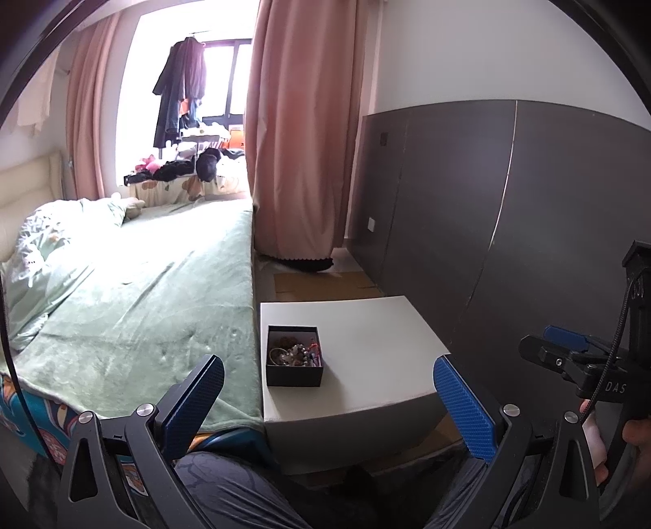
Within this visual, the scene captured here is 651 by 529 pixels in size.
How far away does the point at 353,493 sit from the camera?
1.653 feet

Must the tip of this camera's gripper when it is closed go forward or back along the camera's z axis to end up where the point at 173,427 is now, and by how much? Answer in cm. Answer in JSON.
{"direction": "back", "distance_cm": 6.2}

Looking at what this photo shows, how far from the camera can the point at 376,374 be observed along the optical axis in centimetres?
48.7

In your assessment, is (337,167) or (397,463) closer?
(397,463)

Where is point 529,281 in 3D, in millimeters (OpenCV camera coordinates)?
(636, -3, 602)

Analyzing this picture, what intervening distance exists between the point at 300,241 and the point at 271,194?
38.3cm

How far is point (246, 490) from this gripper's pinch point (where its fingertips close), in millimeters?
307

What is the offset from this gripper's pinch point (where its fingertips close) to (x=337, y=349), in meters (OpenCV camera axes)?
(0.023, 0.114, 0.414)

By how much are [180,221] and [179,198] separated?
0.566 meters

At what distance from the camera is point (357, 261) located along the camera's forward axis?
6.537 feet

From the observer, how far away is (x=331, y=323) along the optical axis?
62.4cm

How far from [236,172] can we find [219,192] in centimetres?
20.4

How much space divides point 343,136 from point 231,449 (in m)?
1.825

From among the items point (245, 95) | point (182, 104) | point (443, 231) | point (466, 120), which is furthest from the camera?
point (182, 104)

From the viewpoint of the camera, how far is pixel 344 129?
1.545 metres

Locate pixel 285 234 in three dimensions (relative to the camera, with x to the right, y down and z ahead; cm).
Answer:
(-29.1, -33.1, 168.3)

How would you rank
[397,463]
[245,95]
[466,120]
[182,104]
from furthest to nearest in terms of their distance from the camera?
[182,104], [245,95], [466,120], [397,463]

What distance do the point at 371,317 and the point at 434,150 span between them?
0.880 metres

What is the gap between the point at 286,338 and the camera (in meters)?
0.514

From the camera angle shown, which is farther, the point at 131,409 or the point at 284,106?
the point at 284,106

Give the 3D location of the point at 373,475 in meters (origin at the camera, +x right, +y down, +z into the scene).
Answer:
(0.145, 0.603, 0.607)

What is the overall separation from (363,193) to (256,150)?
84.3 cm

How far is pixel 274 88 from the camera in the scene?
50.72 inches

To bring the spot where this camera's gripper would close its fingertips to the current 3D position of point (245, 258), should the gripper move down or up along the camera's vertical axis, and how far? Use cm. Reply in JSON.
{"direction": "up", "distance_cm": 12.8}

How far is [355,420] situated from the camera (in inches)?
16.27

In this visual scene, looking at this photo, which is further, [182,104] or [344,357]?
[182,104]

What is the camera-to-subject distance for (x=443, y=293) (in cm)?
103.7
